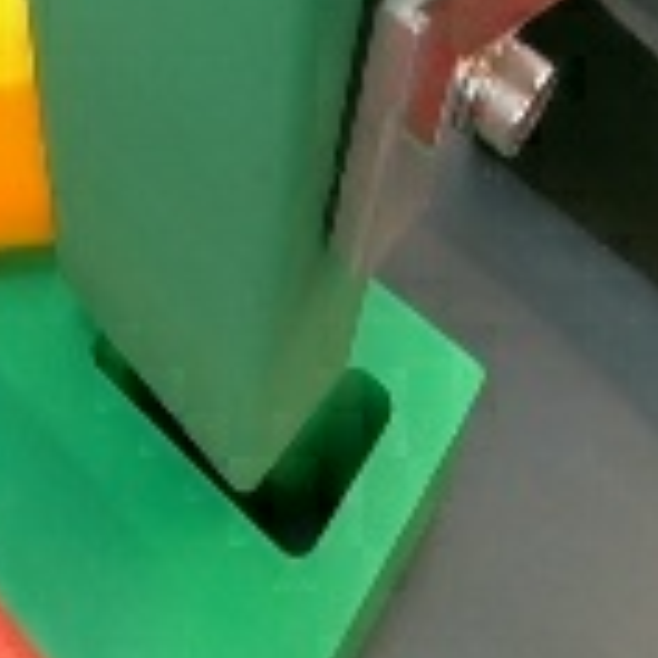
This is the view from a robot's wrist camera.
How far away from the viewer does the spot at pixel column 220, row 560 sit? 0.183 meters, roughly.
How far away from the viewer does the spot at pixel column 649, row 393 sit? 0.274 meters, roughly.
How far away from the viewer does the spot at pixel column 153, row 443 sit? 0.192 meters, roughly.
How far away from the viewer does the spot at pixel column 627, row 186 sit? 0.279 meters, roughly.
